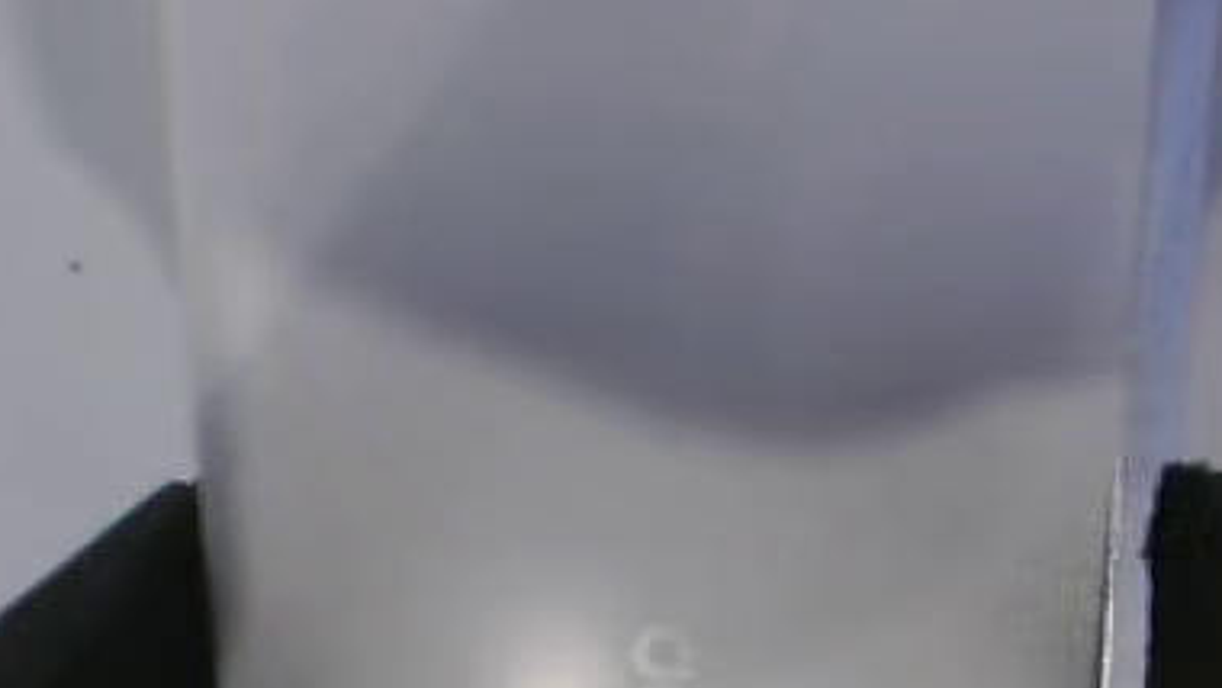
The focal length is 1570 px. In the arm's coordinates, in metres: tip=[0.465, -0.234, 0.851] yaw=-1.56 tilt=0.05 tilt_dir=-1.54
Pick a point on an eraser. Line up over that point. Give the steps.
Eraser: pixel (654, 400)
Where the gripper would land: (693, 575)
Offset right in the picture ~ -0.004 m
Offset up in the picture ~ 0.023 m
Picture right, in the arm's axes = (cos(yaw), sin(yaw)) = (cos(-1.56), sin(-1.56)) = (0.011, -1.000)
Picture up, in the arm's axes = (-sin(yaw), cos(yaw)) = (1.000, 0.011)
Move = offset right * picture right + offset up * picture up = -0.004 * (0.011, -1.000) + 0.023 * (1.000, 0.011) = (0.023, 0.004) m
Target = tip + move = (0.465, -0.234) + (0.023, 0.004) = (0.488, -0.230) m
Length of the move = sqrt(0.023**2 + 0.004**2) = 0.023 m
Lined up to begin with (within 0.02 m)? 0.023 >= 0.02, so no
